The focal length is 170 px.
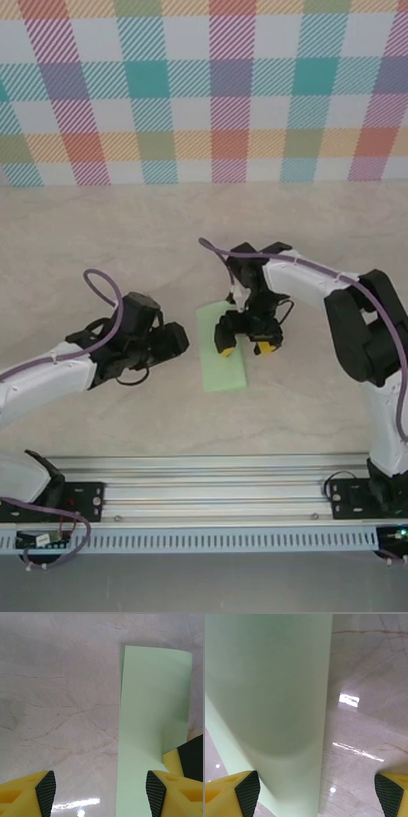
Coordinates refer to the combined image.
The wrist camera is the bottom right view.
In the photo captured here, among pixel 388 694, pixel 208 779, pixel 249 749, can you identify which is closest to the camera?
pixel 388 694

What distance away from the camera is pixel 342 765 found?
9.2 centimetres

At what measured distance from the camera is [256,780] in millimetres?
91

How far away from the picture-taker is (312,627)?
0.174 ft

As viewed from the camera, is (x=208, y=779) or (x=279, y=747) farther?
(x=208, y=779)

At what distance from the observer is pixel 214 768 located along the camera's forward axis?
157 mm

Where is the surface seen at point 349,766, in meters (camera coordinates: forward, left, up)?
(0.090, -0.024, -0.028)

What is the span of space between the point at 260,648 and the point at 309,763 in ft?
0.210

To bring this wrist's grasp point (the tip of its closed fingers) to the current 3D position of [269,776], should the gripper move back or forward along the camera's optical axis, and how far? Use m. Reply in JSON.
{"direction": "forward", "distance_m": 0.017}

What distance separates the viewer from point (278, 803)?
136 mm

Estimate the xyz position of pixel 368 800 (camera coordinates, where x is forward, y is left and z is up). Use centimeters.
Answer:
(10.4, -4.0, -5.5)

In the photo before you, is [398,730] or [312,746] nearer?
[398,730]

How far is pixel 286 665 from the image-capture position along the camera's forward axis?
0.064 meters

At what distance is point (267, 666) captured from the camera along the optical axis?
6.7cm

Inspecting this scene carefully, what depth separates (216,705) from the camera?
0.095 metres

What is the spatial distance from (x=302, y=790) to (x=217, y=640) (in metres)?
0.099

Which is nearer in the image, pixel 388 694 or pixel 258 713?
pixel 388 694

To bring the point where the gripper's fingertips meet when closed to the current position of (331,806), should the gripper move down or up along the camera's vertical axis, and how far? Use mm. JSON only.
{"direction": "down", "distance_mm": 34}

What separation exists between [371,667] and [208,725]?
108mm

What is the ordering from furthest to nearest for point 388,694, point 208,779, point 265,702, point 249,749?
point 208,779 > point 249,749 > point 265,702 > point 388,694

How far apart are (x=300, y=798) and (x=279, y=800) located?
20 mm

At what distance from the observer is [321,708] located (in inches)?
2.84

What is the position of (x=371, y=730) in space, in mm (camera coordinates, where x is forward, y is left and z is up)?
(70, -28, -7)

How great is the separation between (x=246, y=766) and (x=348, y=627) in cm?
10.8

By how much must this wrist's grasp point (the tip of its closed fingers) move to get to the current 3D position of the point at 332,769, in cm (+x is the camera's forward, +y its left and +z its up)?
(0.5, -0.9, 0.3)

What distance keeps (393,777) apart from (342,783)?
0.035 metres

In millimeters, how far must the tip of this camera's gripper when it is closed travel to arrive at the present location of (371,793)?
35
